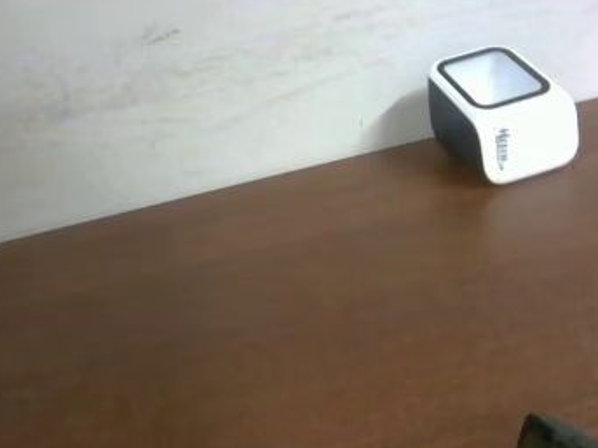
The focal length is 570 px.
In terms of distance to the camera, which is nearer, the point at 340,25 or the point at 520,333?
the point at 520,333

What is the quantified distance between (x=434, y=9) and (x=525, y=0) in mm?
92

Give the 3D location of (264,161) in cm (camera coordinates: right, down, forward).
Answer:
(-4.0, -6.9, 63.3)

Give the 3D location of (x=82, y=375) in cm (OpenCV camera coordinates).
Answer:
(-15.7, 11.0, 39.2)

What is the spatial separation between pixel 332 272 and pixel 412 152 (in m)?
0.225

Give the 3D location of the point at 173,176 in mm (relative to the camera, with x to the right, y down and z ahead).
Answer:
(-141, -52, 626)

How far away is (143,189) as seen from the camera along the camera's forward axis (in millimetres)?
628

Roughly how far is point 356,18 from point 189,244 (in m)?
0.280

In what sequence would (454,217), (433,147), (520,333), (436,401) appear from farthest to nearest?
(433,147)
(454,217)
(520,333)
(436,401)

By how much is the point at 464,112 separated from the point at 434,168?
0.077 meters

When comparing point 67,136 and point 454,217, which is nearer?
point 454,217

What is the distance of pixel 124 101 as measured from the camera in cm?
58.3

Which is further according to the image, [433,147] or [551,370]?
[433,147]

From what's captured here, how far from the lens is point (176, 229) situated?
0.568m

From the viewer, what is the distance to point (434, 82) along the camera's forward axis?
0.550m

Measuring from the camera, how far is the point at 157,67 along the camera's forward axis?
57.2 cm

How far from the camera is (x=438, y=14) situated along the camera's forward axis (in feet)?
1.939

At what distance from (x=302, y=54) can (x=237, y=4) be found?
0.081m

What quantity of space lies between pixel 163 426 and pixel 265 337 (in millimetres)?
95

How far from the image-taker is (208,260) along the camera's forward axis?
504mm

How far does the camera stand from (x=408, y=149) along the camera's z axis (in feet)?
2.079

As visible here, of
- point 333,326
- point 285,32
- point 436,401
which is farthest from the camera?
point 285,32

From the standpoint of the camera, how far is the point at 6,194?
0.607 meters
